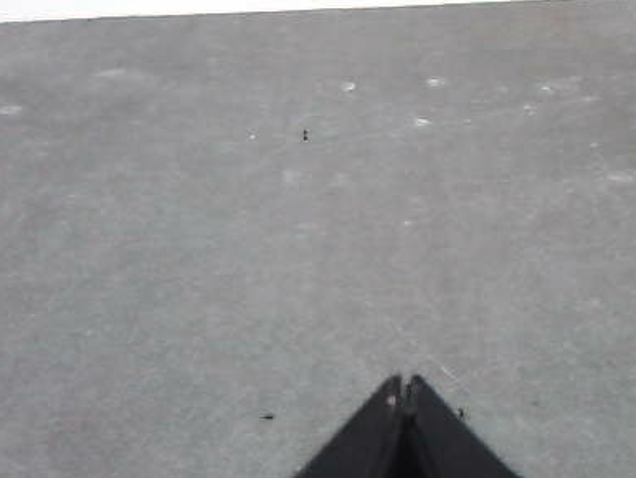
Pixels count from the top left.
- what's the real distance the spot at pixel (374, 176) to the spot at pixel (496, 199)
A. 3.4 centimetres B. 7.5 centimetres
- B
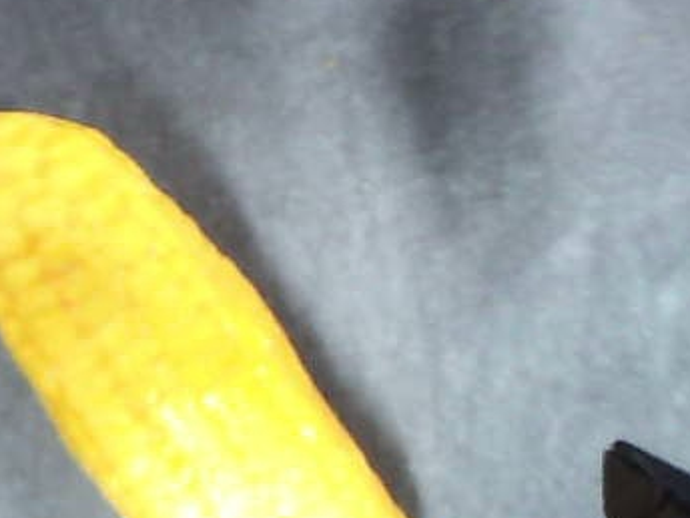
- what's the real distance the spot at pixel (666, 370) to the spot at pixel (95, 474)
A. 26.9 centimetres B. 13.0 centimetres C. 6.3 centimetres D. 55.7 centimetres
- B
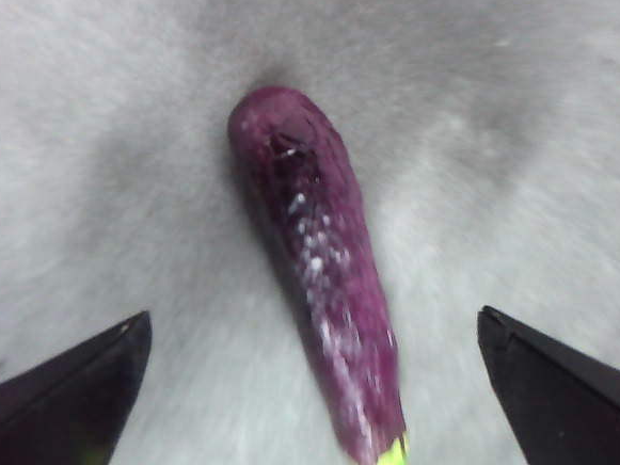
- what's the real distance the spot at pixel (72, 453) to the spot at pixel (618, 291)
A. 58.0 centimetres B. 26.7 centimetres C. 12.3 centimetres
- B
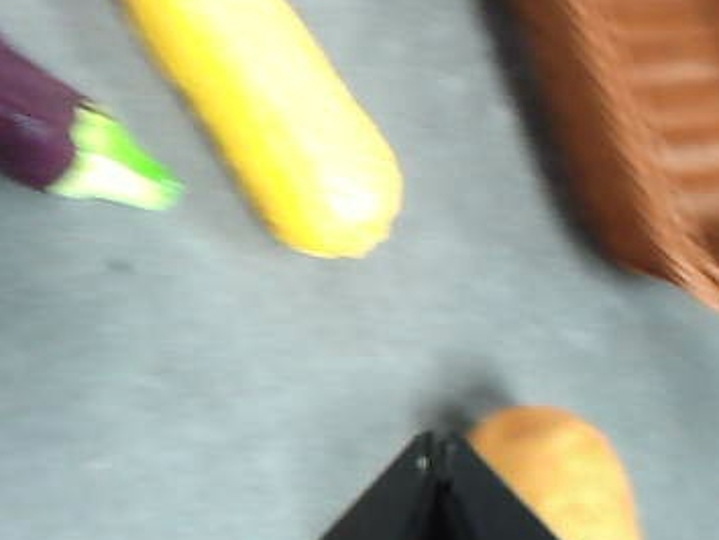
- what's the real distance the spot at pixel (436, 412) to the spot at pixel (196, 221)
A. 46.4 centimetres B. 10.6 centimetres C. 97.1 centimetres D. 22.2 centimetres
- B
